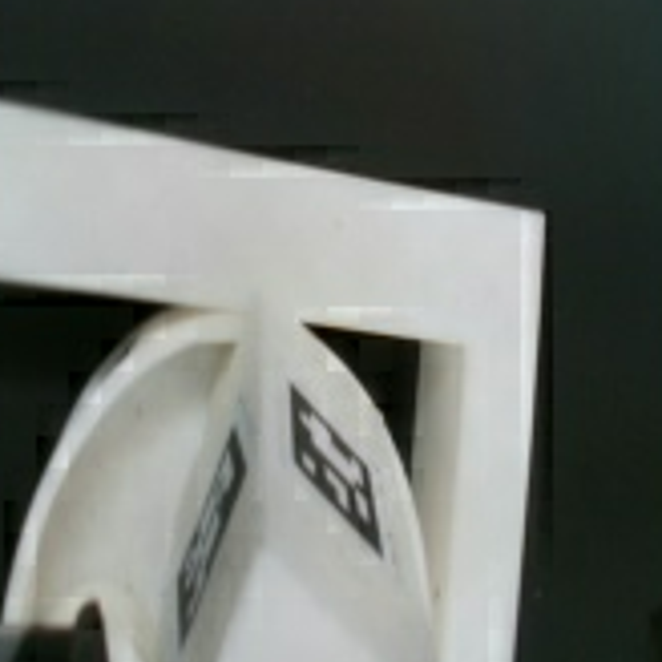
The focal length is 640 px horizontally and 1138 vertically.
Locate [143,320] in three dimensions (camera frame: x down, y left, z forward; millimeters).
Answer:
(-2, 50, 169)

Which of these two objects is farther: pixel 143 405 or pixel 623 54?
pixel 623 54

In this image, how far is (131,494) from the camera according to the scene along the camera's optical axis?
0.532 ft

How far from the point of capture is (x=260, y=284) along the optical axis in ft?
0.479

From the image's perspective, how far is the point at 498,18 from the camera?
0.619 feet

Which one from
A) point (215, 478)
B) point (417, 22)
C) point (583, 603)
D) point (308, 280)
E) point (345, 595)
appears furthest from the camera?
point (583, 603)

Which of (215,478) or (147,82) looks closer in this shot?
(215,478)

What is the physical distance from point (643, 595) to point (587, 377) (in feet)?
0.164

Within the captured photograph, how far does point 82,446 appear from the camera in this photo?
143mm

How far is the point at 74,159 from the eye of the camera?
13.4 centimetres

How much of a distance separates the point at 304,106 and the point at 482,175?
55 millimetres

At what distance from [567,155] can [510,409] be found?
5.9 centimetres

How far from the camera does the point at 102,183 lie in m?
0.136

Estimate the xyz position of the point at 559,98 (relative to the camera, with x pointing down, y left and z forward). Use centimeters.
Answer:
(-4.0, -7.0, 19.5)

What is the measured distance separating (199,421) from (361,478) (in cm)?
5.3

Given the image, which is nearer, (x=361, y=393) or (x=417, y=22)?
(x=361, y=393)

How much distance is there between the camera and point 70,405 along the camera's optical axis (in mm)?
168

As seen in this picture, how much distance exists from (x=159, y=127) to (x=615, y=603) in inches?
6.68

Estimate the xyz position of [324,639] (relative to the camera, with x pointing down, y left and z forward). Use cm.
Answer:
(2.4, 0.1, 8.8)

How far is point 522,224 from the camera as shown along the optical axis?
0.165 m

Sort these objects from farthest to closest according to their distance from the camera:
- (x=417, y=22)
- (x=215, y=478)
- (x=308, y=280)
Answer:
1. (x=417, y=22)
2. (x=308, y=280)
3. (x=215, y=478)

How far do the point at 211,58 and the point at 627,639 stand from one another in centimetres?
17.3

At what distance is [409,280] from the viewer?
156 millimetres
